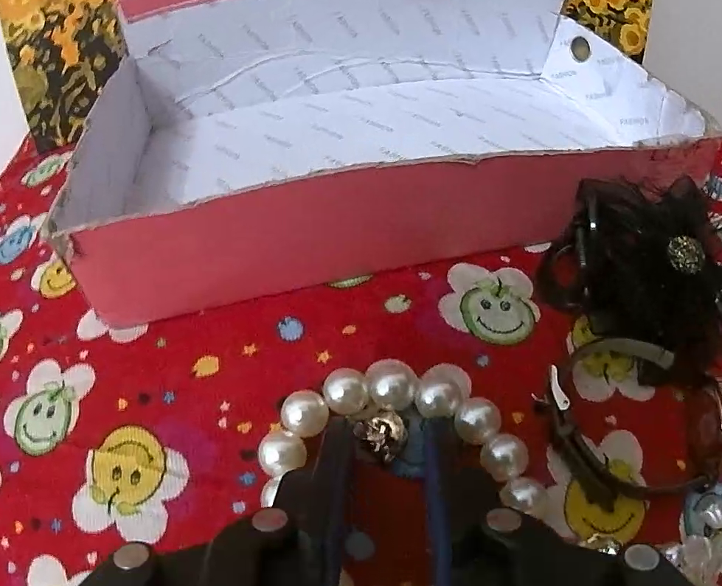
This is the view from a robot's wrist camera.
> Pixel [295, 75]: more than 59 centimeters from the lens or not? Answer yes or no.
no
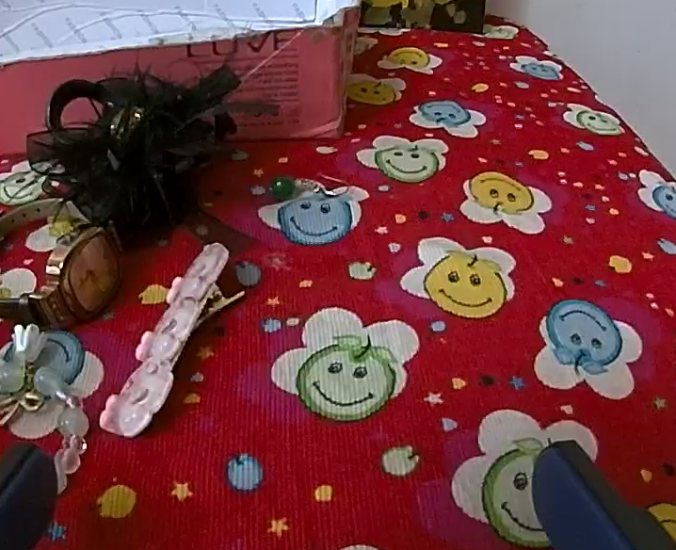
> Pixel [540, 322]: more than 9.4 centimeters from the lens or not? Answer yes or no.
yes
